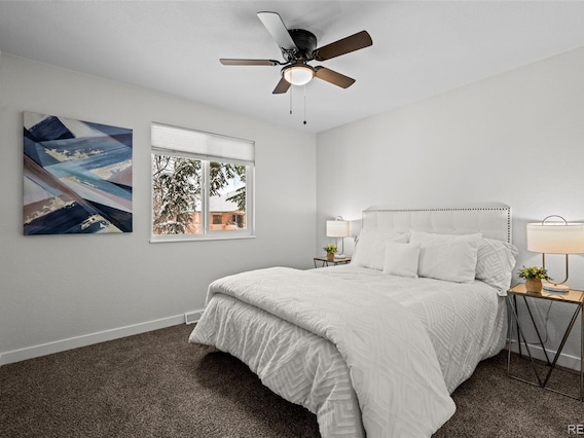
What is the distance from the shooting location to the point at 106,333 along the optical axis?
309cm

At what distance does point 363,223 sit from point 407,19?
2.47m

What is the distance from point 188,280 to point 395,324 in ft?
8.77

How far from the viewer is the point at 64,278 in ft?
9.55

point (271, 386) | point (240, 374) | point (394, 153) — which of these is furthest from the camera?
point (394, 153)

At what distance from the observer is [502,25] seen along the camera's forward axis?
2133 mm

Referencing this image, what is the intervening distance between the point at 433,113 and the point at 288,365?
3.04 meters

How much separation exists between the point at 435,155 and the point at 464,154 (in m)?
0.32

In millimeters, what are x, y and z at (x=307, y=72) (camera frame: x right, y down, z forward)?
(121, -1073, 2252)

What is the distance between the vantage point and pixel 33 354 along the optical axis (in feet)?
9.05

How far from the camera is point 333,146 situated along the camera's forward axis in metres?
4.64

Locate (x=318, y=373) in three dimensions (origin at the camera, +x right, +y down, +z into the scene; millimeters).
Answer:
(136, 788, 1566)

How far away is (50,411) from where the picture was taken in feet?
6.50

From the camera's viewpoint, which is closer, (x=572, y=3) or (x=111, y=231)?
(x=572, y=3)

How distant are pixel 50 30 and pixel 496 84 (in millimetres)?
3761

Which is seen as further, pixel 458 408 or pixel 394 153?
pixel 394 153

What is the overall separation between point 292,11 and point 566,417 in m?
3.07

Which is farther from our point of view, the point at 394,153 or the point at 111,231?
the point at 394,153

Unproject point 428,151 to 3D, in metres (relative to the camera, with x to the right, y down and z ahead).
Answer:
(1.56, -0.77, 3.44)

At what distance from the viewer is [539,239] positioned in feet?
7.13

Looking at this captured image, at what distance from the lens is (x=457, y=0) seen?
192 cm

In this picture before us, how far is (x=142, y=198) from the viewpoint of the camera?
131 inches

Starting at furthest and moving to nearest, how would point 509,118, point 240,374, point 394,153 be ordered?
point 394,153, point 509,118, point 240,374
